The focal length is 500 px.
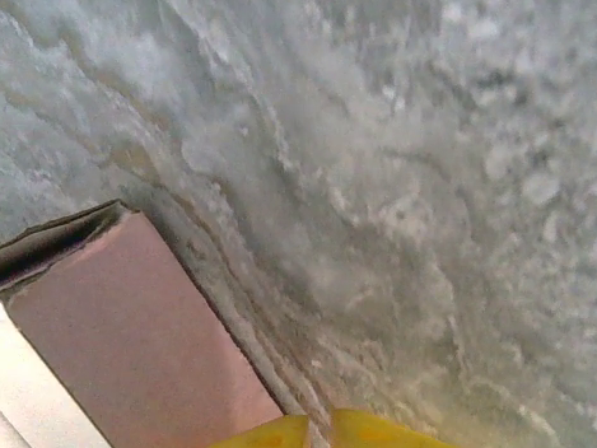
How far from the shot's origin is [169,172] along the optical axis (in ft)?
0.283

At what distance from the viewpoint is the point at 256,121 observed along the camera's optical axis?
0.238 ft

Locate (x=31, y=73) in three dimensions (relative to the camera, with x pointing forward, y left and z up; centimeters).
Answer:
(9.2, 4.8, 2.7)

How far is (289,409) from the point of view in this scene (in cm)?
10.2

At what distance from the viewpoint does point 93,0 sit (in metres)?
0.077

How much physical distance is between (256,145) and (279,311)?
3.1cm

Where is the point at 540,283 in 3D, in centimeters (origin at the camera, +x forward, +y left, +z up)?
(6.3, -3.1, -0.8)

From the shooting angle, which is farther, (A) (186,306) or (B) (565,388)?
(A) (186,306)

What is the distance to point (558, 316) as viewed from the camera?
6.3 cm

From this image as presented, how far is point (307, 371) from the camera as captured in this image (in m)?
0.093

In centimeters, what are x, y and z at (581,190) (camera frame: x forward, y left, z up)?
(5.5, -3.2, 0.4)

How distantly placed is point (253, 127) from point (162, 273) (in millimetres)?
34

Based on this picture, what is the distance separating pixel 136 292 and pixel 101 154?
0.087 feet

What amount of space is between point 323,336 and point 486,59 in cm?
5.2

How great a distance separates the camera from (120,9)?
0.075 meters

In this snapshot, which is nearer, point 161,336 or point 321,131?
point 321,131

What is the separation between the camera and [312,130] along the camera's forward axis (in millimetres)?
69

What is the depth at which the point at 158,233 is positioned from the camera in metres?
0.092

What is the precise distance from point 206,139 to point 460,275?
43 mm

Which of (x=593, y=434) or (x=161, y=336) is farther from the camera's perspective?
(x=161, y=336)
